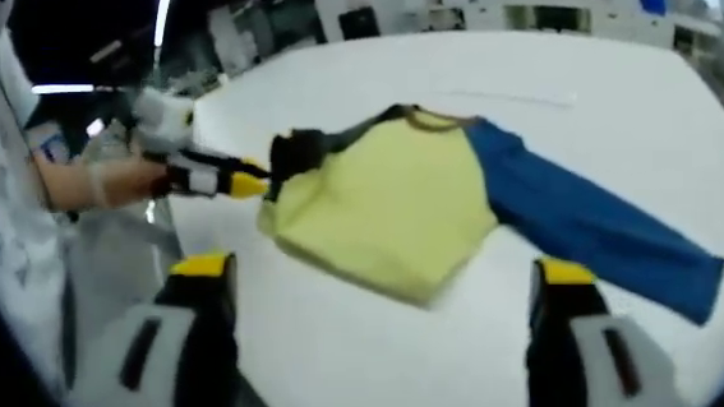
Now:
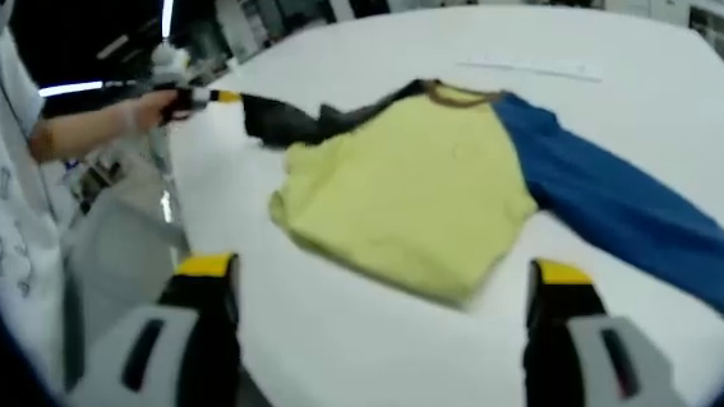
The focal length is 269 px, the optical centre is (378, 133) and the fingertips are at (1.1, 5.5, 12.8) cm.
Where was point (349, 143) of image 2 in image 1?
[332, 163]
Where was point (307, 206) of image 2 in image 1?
[294, 217]
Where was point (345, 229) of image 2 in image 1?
[328, 238]
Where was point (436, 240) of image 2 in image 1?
[405, 248]
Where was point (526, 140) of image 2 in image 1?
[493, 162]
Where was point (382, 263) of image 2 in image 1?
[358, 267]
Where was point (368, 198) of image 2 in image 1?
[348, 212]
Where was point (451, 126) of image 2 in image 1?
[425, 149]
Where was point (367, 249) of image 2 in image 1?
[346, 255]
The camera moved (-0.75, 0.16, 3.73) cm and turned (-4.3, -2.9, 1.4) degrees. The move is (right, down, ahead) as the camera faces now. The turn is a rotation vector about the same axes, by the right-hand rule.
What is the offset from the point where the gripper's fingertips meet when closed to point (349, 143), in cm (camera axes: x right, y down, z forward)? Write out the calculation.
Same point in image 1: (332, 163)
Lens distortion: small
Without the rotation = (332, 163) rotated by (4.3, 2.9, -1.4) degrees = (347, 143)
Parallax in x = 347 - 349 = -2 px, too small to triangulate
Estimated depth ≈ 37.7 cm
Right of the camera = (x - centre x) * depth / focal length = (349 - 378) * 37.7 / 269 = -4.1 cm
Down from the camera = (y - centre y) * depth / focal length = (143 - 133) * 37.7 / 269 = 1.4 cm
Offset = (right, down, depth) - fingertips = (-4.1, 1.4, 37.7) - (1.1, 5.5, 12.8) = (-5.2, -4.1, 24.9) cm
Would closing now pinch that exact spot? no
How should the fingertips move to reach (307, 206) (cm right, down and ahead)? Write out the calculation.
Same point in image 1: (294, 217)
Lens distortion: too large to triangulate
Estimated depth ≈ 27.9 cm
Right of the camera ≈ -7.7 cm
Down from the camera ≈ 7.9 cm
Offset = (right, down, depth) - fingertips = (-7.7, 7.9, 27.9) - (1.1, 5.5, 12.8) = (-8.8, 2.4, 15.1) cm
Would closing now pinch that exact spot? no
